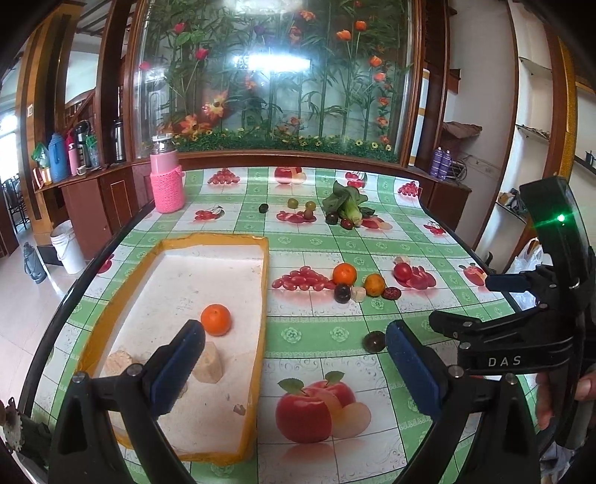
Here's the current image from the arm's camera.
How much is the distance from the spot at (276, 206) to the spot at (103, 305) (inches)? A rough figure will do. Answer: 17 in.
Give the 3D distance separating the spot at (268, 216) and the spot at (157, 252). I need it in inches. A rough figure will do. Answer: 10 in.
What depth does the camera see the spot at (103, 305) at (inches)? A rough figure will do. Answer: 9 in.
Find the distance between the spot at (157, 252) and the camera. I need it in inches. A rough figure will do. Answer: 12 in.
